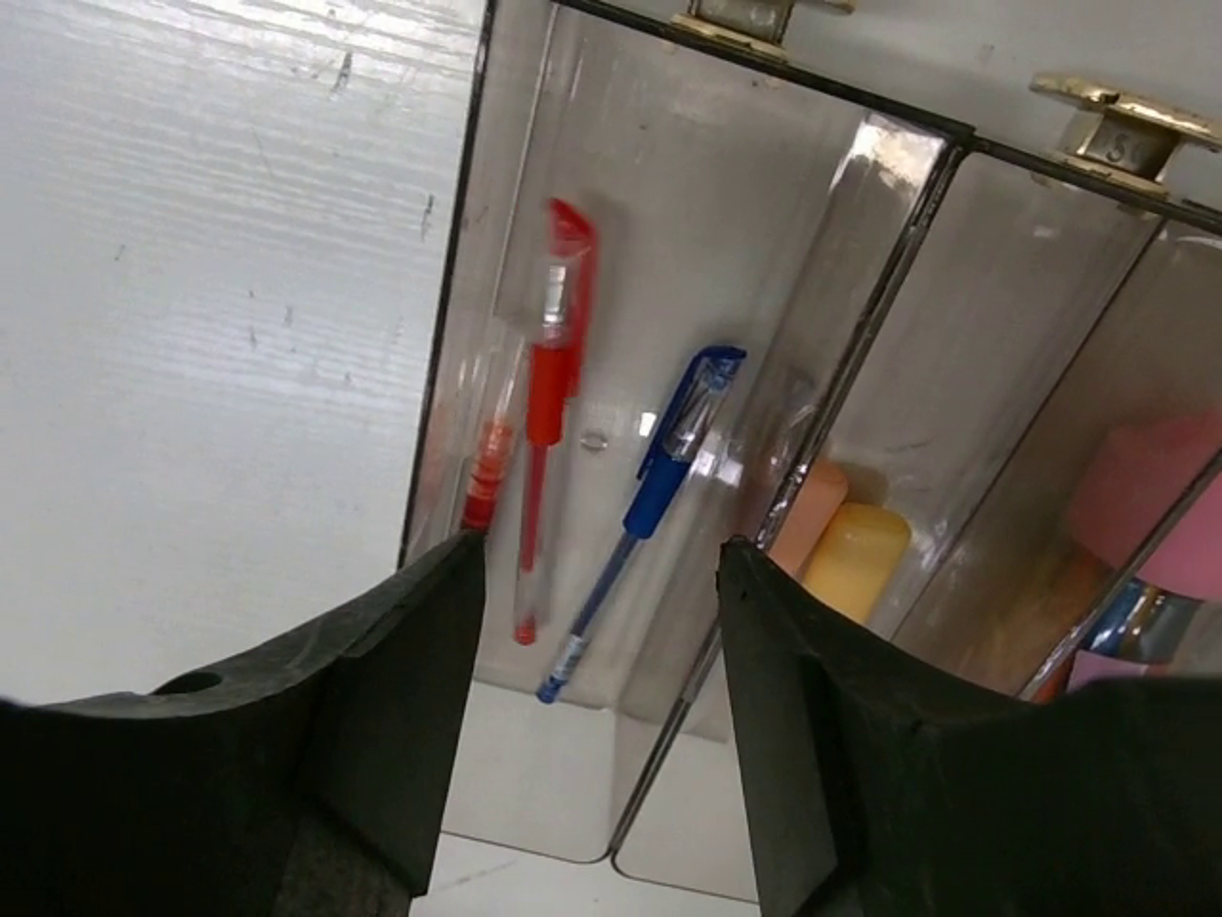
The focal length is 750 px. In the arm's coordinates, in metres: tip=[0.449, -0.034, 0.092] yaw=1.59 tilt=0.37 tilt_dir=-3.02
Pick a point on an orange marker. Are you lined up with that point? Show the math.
Orange marker: pixel (810, 518)
Where the gripper would land: (619, 395)
Error right in the picture ≈ 0.054 m
Error up in the picture ≈ -0.030 m
Picture right, in the arm's axes = (cos(yaw), sin(yaw)) = (cos(1.59), sin(1.59)) = (-0.019, 1.000)
Picture up, in the arm's axes = (-sin(yaw), cos(yaw)) = (-1.000, -0.019)
Move = error right × picture right + error up × picture up = 0.054 × (-0.019, 1.000) + (-0.030) × (-1.000, -0.019) = (0.029, 0.055) m
Goal = tip + move = (0.449, -0.034) + (0.029, 0.055) = (0.478, 0.021) m
Distance to move = √(0.029² + 0.055²) = 0.062 m
Lined up (within 0.02 m)? 0.062 ≥ 0.02, so no
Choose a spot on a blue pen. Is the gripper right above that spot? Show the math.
Blue pen: pixel (659, 476)
Where the gripper would land: (619, 395)
Error right in the picture ≈ 0.012 m
Error up in the picture ≈ -0.023 m
Picture right, in the arm's axes = (cos(yaw), sin(yaw)) = (cos(1.59), sin(1.59)) = (-0.019, 1.000)
Picture up, in the arm's axes = (-sin(yaw), cos(yaw)) = (-1.000, -0.019)
Move = error right × picture right + error up × picture up = 0.012 × (-0.019, 1.000) + (-0.023) × (-1.000, -0.019) = (0.023, 0.012) m
Goal = tip + move = (0.449, -0.034) + (0.023, 0.012) = (0.472, -0.022) m
Distance to move = √(0.023² + 0.012²) = 0.026 m
Lined up (within 0.02 m)? 0.026 ≥ 0.02, so no
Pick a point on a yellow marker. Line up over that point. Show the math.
Yellow marker: pixel (860, 558)
Where the gripper would land: (619, 395)
Error right in the picture ≈ 0.070 m
Error up in the picture ≈ -0.043 m
Picture right, in the arm's axes = (cos(yaw), sin(yaw)) = (cos(1.59), sin(1.59)) = (-0.019, 1.000)
Picture up, in the arm's axes = (-sin(yaw), cos(yaw)) = (-1.000, -0.019)
Move = error right × picture right + error up × picture up = 0.070 × (-0.019, 1.000) + (-0.043) × (-1.000, -0.019) = (0.042, 0.071) m
Goal = tip + move = (0.449, -0.034) + (0.042, 0.071) = (0.491, 0.037) m
Distance to move = √(0.042² + 0.071²) = 0.082 m
Lined up before the move (within 0.02 m)? 0.082 ≥ 0.02, so no
